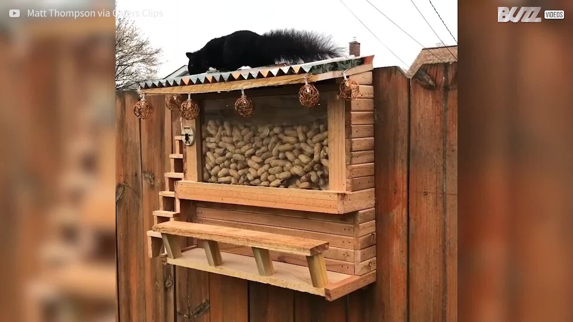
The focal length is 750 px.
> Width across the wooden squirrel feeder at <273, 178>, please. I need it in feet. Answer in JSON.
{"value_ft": 2}
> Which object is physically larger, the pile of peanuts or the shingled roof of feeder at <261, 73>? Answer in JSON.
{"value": "shingled roof of feeder"}
